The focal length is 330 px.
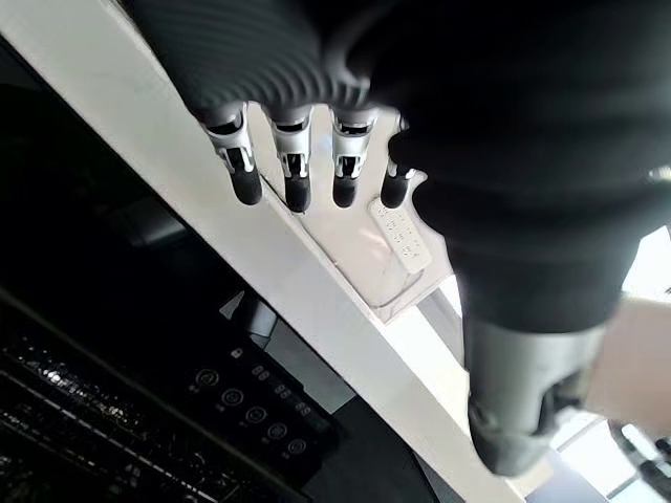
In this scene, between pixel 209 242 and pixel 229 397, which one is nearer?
pixel 209 242

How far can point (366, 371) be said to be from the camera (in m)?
0.247

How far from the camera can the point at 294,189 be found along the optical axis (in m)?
0.158

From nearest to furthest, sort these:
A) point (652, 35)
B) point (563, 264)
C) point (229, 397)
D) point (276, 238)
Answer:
point (652, 35) → point (563, 264) → point (276, 238) → point (229, 397)

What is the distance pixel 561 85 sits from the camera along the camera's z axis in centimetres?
4.7

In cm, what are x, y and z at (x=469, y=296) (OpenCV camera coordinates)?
(3.0, 0.6, 7.9)

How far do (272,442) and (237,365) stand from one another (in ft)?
0.276

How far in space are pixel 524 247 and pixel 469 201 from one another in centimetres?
1.3

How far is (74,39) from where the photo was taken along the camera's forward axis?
0.145 meters

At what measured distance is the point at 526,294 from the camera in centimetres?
7.0

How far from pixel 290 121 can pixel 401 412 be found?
0.771 ft

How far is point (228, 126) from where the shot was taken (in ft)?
0.342

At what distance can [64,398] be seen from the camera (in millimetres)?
232

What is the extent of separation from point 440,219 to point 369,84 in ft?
0.108

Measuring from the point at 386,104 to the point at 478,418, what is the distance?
99 mm

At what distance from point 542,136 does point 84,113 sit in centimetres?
20.4

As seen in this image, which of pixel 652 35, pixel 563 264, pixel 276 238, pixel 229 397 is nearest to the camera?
pixel 652 35

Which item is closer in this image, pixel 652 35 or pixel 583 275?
pixel 652 35

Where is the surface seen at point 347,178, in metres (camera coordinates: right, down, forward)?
(0.002, -0.045, 0.160)

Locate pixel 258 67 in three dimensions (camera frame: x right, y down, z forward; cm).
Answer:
(-1.9, -4.4, 7.2)

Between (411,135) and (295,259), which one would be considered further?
(295,259)

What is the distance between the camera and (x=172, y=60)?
0.073 m

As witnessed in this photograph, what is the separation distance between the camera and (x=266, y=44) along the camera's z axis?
0.066 meters
